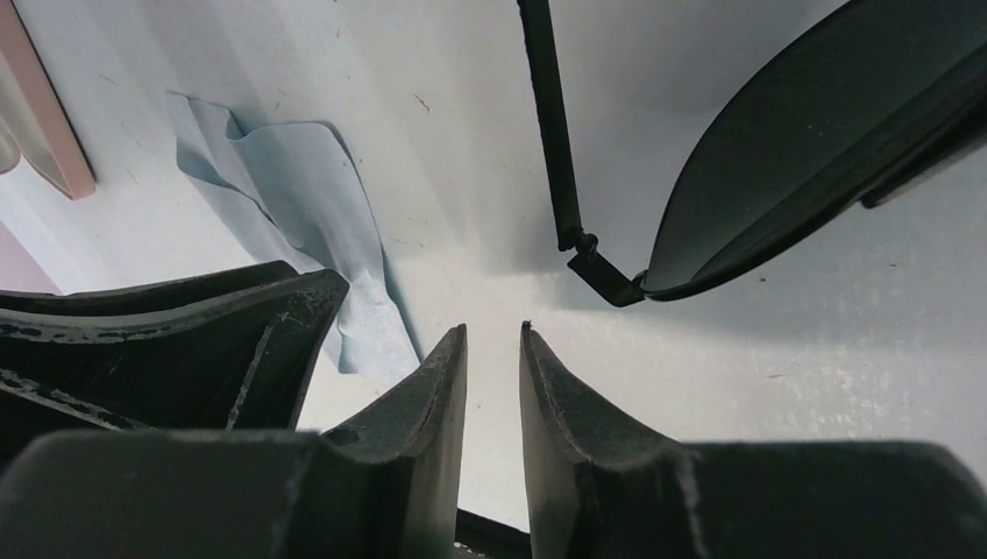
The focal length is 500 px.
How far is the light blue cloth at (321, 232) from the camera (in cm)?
20.3
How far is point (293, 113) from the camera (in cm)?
17.7
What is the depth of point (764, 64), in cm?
9.2
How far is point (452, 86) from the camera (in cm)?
13.3
